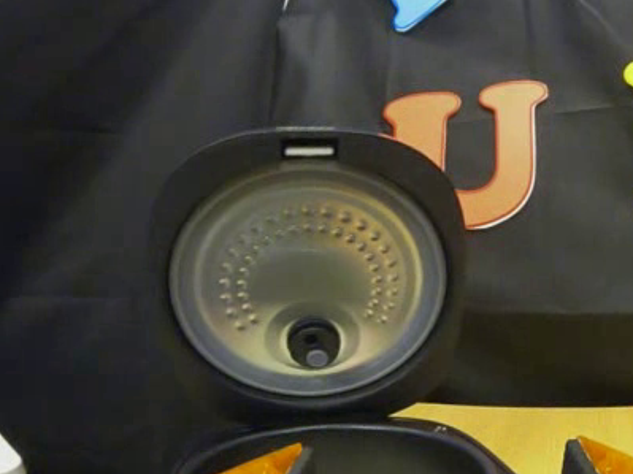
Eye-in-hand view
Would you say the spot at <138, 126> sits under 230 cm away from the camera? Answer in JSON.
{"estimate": true}
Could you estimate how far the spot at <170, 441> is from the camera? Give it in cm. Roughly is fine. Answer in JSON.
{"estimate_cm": 94}
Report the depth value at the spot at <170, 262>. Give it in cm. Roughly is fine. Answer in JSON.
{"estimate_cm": 32}
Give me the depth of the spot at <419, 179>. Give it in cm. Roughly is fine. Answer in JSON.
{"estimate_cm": 30}
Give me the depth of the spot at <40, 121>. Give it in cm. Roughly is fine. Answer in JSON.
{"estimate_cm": 82}
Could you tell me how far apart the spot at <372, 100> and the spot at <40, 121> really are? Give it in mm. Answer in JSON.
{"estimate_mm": 658}
